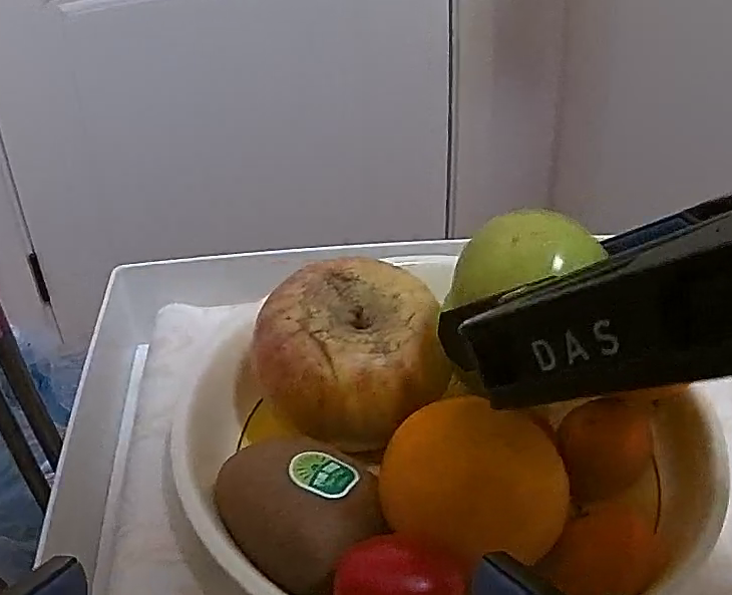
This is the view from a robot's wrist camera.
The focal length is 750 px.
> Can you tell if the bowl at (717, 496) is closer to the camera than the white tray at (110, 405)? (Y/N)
Y
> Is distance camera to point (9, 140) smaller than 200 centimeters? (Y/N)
Y
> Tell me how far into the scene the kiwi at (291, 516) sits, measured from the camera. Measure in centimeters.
20.9 centimeters
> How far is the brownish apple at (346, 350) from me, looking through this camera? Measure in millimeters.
241 millimeters
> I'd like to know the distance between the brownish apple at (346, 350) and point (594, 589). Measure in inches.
4.2 inches
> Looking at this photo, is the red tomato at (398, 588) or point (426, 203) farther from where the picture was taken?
point (426, 203)
